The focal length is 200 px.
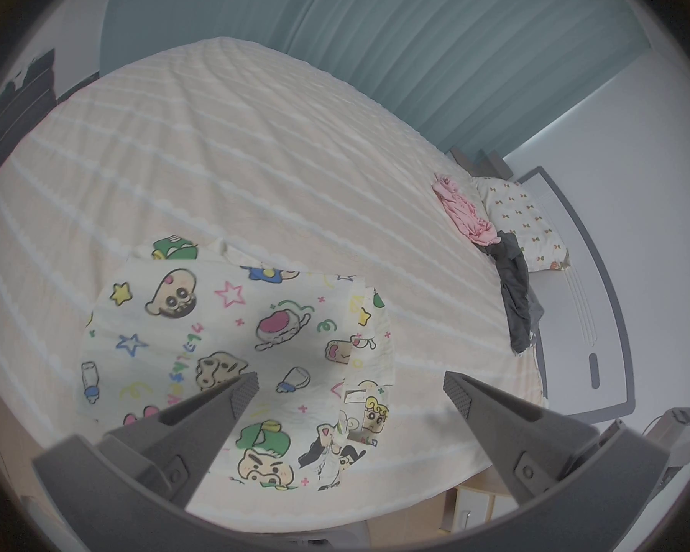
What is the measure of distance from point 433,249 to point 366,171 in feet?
0.833

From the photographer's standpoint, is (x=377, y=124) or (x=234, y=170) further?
(x=377, y=124)

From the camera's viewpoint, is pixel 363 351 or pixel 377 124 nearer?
pixel 363 351

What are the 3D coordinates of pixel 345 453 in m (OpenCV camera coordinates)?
(-0.001, 0.193, 0.171)

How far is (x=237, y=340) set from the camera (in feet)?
0.546

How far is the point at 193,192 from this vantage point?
0.731 ft

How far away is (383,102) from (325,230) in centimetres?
127.9

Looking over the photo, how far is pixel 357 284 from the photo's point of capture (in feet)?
0.775

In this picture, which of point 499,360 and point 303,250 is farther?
point 499,360

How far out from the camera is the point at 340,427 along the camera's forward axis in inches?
6.94

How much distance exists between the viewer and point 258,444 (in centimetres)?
12.2

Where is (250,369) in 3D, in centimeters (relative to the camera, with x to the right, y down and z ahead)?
(-8.5, 8.3, 15.8)

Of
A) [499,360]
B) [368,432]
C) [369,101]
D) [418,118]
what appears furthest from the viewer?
[418,118]

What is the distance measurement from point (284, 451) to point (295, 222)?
0.278 m

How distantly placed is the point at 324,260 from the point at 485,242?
624mm

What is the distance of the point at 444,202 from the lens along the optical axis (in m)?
0.616

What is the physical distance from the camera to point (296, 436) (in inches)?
5.43

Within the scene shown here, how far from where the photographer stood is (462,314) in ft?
1.378

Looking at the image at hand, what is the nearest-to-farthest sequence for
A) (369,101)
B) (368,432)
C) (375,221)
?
1. (368,432)
2. (375,221)
3. (369,101)

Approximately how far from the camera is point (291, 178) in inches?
12.66

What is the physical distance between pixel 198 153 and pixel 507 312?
95.1 cm

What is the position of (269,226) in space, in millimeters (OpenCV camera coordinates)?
(-106, -70, 266)

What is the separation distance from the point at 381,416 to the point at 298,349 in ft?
0.448
